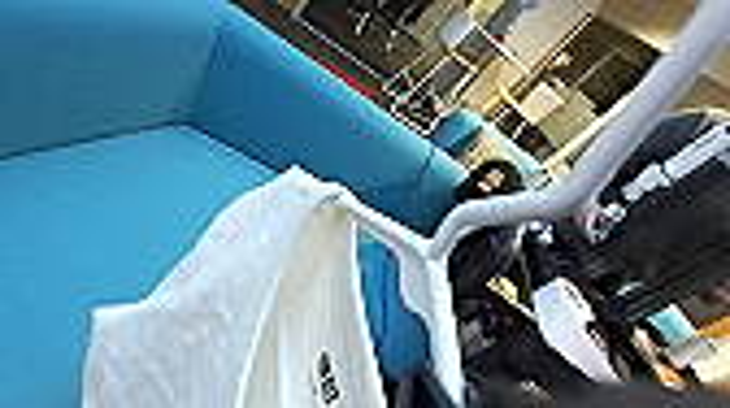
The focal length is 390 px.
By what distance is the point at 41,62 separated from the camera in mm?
674

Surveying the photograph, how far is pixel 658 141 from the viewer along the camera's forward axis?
48.56 inches

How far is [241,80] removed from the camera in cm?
107.5

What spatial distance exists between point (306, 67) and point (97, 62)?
1.662 ft

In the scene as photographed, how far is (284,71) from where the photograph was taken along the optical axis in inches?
42.54

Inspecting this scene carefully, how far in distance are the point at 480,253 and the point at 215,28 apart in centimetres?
90.1

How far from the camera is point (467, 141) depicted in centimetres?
213.2

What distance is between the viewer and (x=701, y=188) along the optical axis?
1018 mm

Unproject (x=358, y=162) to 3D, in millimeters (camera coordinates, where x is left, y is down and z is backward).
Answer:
(4, -162, -1212)

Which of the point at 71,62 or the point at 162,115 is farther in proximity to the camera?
the point at 162,115

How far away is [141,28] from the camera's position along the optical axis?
2.672ft

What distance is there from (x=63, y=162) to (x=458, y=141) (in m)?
1.783

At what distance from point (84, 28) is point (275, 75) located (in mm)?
459

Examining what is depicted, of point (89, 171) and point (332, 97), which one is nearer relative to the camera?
point (89, 171)

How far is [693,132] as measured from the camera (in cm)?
117.9

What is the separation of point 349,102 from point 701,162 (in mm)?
940

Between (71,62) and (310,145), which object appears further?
(310,145)

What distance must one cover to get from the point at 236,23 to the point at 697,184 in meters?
1.294

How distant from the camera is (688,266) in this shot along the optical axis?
1.029 meters

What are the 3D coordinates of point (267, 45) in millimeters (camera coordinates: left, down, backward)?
(253, -463, -1062)

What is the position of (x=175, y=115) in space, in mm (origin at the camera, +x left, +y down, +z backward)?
(502, -273, -1062)
